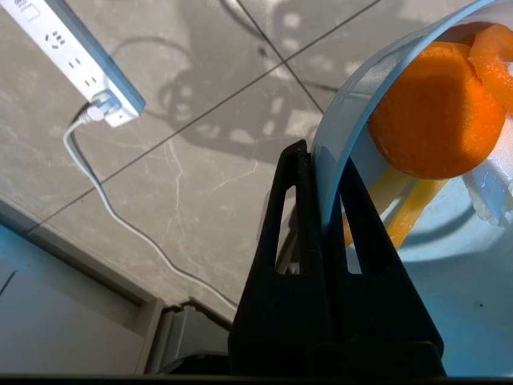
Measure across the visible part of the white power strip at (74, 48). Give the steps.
Actual span: about 6.4 cm
Endpoints: (56, 65), (91, 34)
Apparent span = sqrt((91 - 56)^2 + (65 - 34)^2) = 47 px
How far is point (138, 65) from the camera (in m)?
0.56
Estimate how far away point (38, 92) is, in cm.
59.5
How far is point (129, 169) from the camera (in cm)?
69.1
